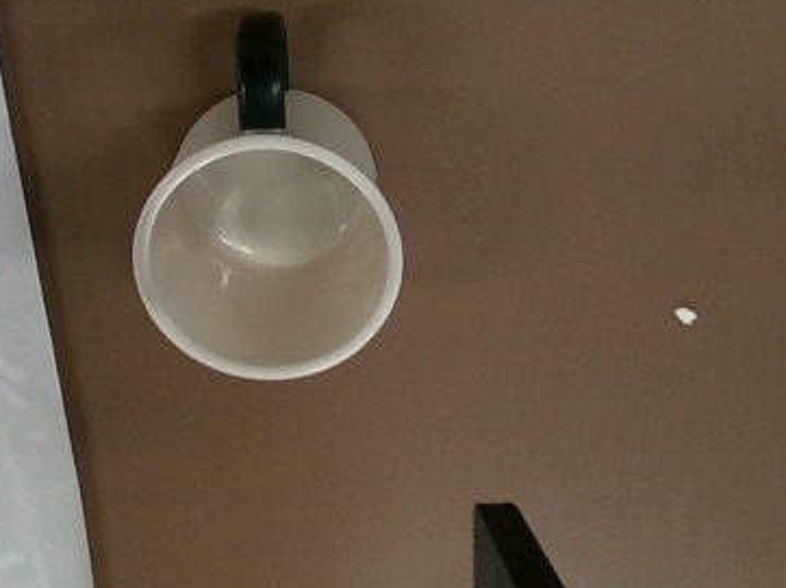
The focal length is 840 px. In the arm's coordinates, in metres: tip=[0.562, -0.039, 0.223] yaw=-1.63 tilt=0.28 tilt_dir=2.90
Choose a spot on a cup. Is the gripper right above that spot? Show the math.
Cup: pixel (268, 237)
Spot straight below the gripper: (280, 153)
Error right in the picture ≈ -0.007 m
Error up in the picture ≈ -0.040 m
Picture right, in the arm's axes = (cos(yaw), sin(yaw)) = (cos(-1.63), sin(-1.63)) = (-0.059, -0.998)
Picture up, in the arm's axes = (-sin(yaw), cos(yaw)) = (0.998, -0.059)
Move = error right * picture right + error up * picture up = -0.007 * (-0.059, -0.998) + (-0.040) * (0.998, -0.059) = (-0.040, 0.009) m
New position = tip + move = (0.562, -0.039) + (-0.040, 0.009) = (0.522, -0.030) m
Distance to move = sqrt((-0.040)^2 + 0.009^2) = 0.041 m
Lined up (within 0.02 m)? 0.041 >= 0.02, so no
